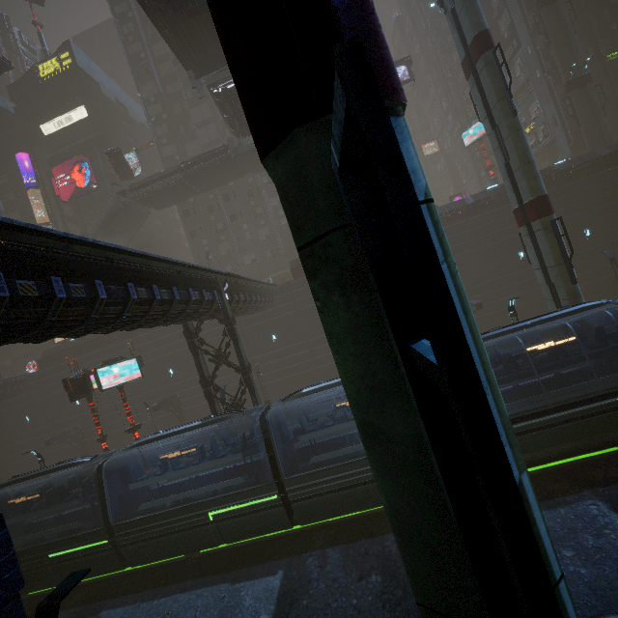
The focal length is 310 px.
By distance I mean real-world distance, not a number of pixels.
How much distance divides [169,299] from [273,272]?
98.0 ft

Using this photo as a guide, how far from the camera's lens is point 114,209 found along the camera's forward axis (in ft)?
112

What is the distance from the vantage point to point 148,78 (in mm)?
42469

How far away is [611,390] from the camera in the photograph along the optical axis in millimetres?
11242

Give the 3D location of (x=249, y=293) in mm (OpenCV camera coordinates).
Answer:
(-4579, -1229, 23828)

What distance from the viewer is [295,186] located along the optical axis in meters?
1.61

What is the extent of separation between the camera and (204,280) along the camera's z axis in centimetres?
1583

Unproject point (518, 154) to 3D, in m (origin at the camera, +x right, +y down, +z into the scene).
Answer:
(10.76, -7.93, 15.91)

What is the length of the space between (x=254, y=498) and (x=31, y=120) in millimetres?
63849

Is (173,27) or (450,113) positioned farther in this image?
(450,113)

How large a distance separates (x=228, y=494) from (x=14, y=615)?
8759mm

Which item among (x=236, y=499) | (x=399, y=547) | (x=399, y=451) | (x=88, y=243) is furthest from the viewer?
(x=236, y=499)

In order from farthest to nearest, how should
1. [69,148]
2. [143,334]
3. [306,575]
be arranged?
1. [69,148]
2. [143,334]
3. [306,575]

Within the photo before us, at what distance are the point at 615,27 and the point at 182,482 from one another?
61519mm

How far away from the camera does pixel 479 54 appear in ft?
52.9

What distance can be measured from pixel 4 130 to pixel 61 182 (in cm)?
1602

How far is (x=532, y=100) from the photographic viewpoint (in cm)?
3912

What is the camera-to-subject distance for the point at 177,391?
32656 millimetres

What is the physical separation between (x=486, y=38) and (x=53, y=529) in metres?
32.2

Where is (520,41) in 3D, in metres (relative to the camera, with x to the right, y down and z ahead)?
(25.94, -32.79, 37.81)

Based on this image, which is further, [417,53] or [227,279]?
[417,53]

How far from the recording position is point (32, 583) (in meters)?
14.7

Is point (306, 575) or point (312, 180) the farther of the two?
point (306, 575)
